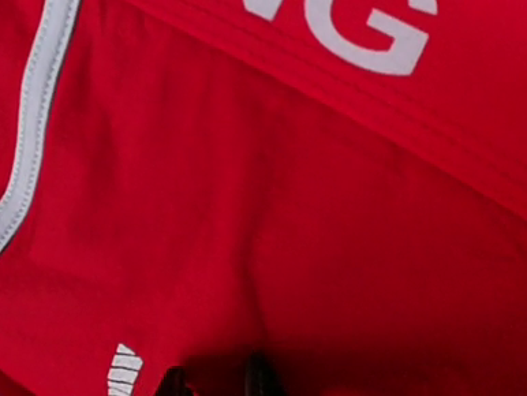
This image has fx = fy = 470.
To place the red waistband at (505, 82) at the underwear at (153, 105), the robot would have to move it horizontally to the left in the image.
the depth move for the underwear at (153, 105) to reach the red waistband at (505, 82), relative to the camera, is closer
